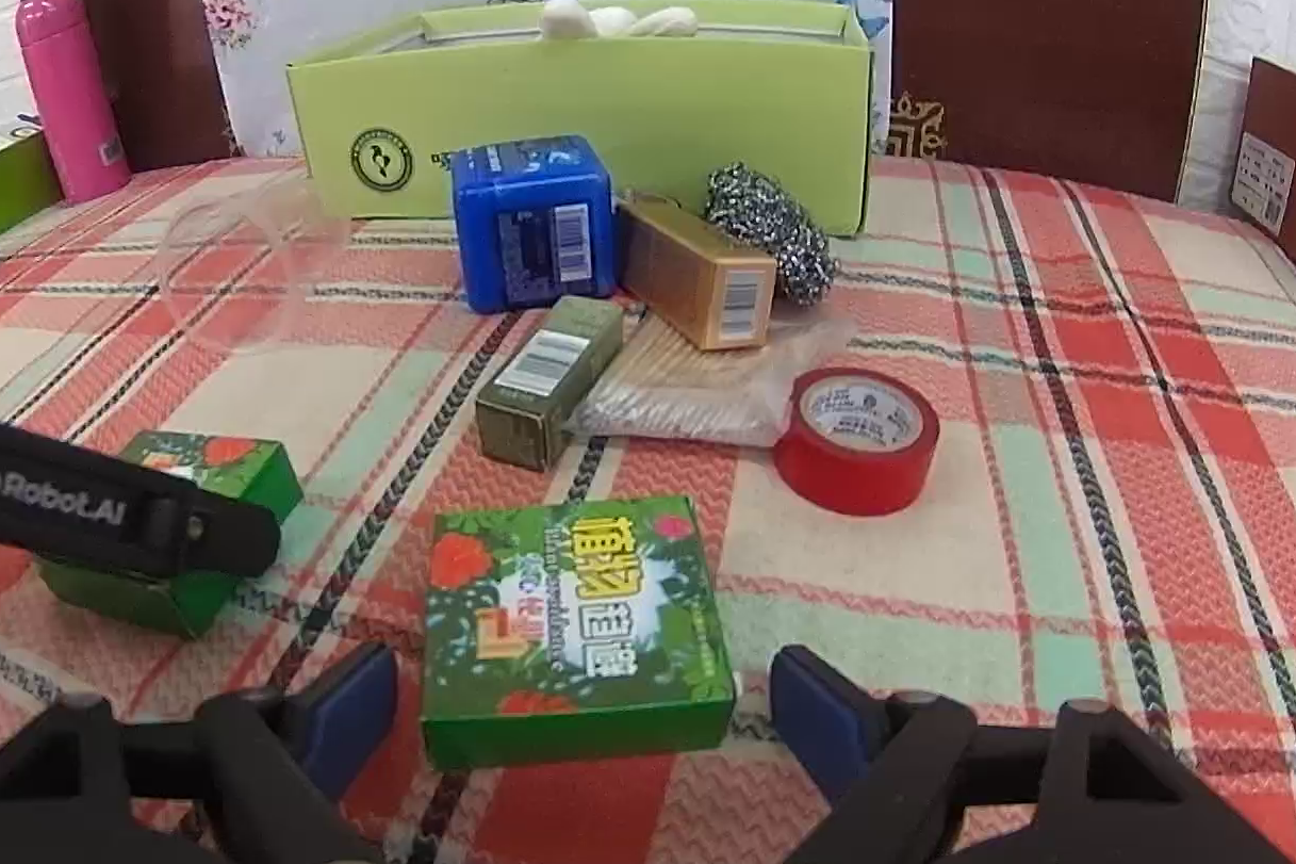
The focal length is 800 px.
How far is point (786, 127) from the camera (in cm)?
31.0
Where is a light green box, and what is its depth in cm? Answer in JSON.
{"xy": [770, 87], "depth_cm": 30.1}
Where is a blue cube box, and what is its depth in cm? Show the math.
Position in the image: (534, 202)
Edges: (457, 232), (611, 213)
Apparent span = sqrt((611 - 457)**2 + (232 - 213)**2) = 155 px
Physical span ~ 5.8 cm
Depth = focal length * physical span / apparent span = 800 * 5.8 / 155 = 29.9 cm
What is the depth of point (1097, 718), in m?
0.077
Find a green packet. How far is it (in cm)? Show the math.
Position in the image: (575, 636)
Edges: (426, 643), (718, 618)
Apparent span = sqrt((718 - 426)**2 + (643 - 618)**2) = 293 px
Physical span ~ 5.7 cm
Depth = focal length * physical span / apparent span = 800 * 5.7 / 293 = 15.6 cm
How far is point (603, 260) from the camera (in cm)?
29.8
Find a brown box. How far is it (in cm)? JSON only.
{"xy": [705, 280], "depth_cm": 25.1}
